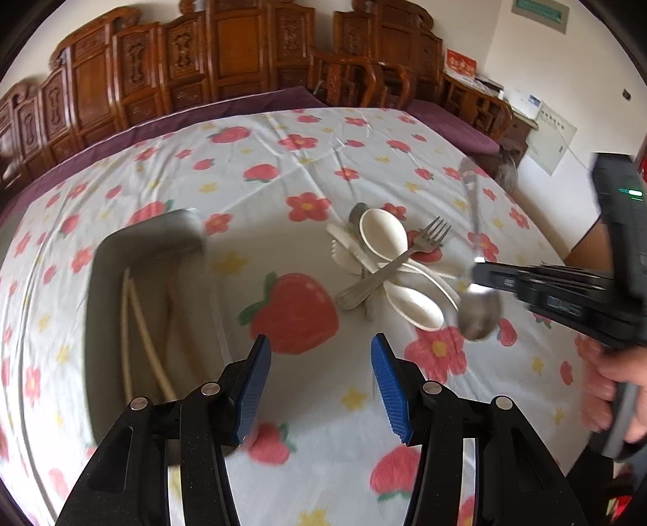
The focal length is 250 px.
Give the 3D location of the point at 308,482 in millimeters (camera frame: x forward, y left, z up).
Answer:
(132, 11, -159)

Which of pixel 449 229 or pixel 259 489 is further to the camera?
pixel 449 229

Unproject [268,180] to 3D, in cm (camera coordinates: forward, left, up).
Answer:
(33.0, 7.6, 11.4)

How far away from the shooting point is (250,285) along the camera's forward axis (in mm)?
229

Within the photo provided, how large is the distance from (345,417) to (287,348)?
0.241ft

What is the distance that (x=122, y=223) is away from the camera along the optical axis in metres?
0.263

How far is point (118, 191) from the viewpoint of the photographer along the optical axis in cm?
30.5

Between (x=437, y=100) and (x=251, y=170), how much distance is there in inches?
57.00

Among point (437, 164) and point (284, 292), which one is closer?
point (284, 292)

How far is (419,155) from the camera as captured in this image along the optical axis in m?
0.435

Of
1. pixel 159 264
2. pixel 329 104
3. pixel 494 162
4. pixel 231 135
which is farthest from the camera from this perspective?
pixel 494 162

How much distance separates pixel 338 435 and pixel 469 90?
1.566 metres

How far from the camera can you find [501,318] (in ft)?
0.766

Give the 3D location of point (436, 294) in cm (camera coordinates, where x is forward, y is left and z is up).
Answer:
(24.4, -11.8, -3.2)

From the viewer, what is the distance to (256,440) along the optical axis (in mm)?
149

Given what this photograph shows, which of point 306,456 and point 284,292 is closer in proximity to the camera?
point 306,456

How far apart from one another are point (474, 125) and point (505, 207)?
41.16 inches

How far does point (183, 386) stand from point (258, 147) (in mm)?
371

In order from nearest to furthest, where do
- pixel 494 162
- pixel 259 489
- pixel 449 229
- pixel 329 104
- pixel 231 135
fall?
pixel 259 489
pixel 449 229
pixel 231 135
pixel 329 104
pixel 494 162

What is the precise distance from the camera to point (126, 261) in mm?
210

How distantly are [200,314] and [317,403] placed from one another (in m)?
0.128

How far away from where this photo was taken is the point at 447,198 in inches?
13.98

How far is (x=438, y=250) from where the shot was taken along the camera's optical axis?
0.933ft
